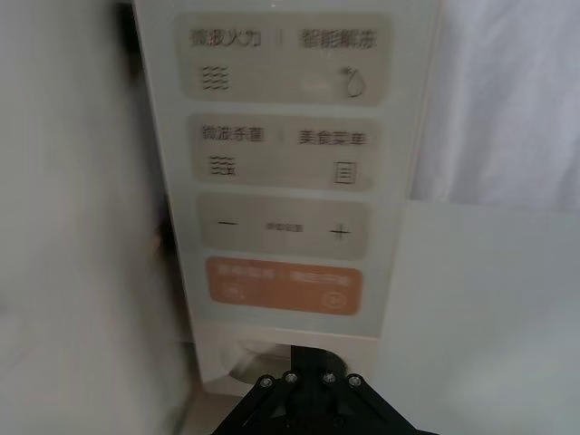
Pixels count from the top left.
Tell me the distance between the button @ (237, 363) and the point at (145, 32). (in inches) No need to be exact. Tell me briefly. My estimate is 5 in.
What's the spatial distance between the point at (546, 335) and the point at (458, 311)? (in inches) No need to be exact. Tell me briefly. Around 2 in, point to point.
Judging from the image, how far is the point at (349, 136) from the point at (451, 356)? (in inches) No need to be exact. Tell me briefly. Around 7 in, point to point.
